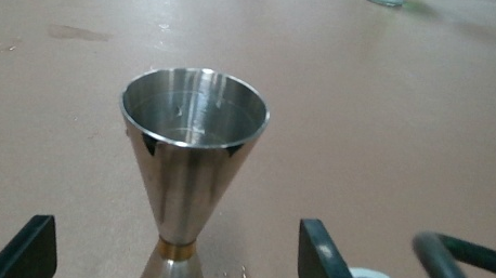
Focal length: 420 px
Sideways and up-down adjustment to point the claw at the metal hourglass cup located at 196,122? Answer in millimetres.

8 mm to the right, 47 mm up

Give the depth of the metal hourglass cup located at 196,122 relative to the camera. Answer in millimetres.

~156 mm

